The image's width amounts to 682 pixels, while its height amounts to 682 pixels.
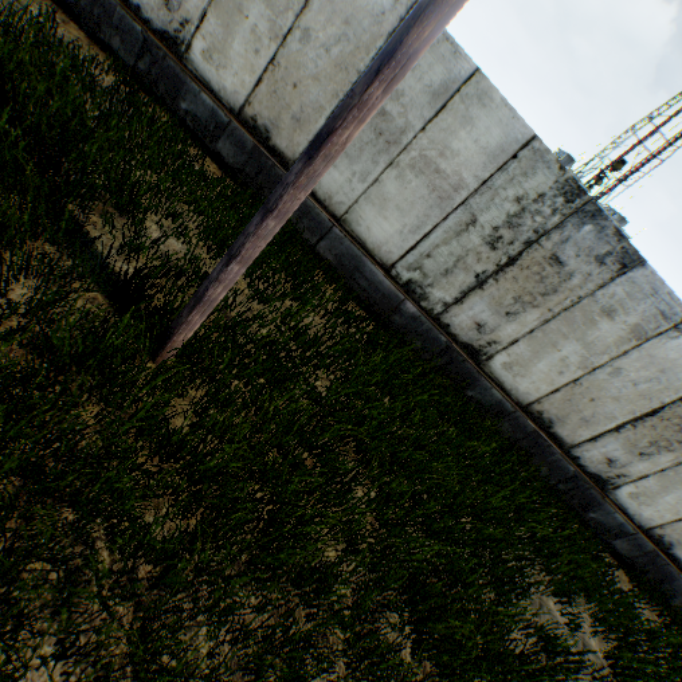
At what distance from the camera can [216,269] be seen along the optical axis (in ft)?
11.7

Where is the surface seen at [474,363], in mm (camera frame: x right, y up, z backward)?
(2459, -423, -8198)

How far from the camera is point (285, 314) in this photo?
19.6 ft

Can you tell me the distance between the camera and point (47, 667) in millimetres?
2309

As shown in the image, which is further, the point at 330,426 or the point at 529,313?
the point at 529,313

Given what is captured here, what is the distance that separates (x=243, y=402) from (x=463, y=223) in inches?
188

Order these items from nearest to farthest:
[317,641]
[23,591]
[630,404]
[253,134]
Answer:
[23,591] → [317,641] → [253,134] → [630,404]

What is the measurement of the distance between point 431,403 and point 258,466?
4489 millimetres

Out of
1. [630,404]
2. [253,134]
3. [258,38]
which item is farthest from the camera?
[630,404]

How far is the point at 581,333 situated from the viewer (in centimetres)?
749

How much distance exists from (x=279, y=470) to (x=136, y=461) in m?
1.30

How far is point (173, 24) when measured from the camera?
6.76m

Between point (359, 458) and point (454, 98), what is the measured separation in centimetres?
524

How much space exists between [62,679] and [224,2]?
8198 millimetres

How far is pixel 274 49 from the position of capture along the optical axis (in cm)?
660

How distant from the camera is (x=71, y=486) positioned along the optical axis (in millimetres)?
2827

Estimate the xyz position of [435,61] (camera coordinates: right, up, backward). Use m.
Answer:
(1.30, 3.92, -6.23)

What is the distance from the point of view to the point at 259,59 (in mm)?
6713

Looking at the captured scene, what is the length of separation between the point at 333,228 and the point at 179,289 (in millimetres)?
3606

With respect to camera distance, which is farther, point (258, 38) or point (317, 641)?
point (258, 38)

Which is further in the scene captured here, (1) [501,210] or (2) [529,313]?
(2) [529,313]

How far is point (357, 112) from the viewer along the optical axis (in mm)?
2771

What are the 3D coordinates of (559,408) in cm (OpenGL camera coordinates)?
(399, -126, -822)
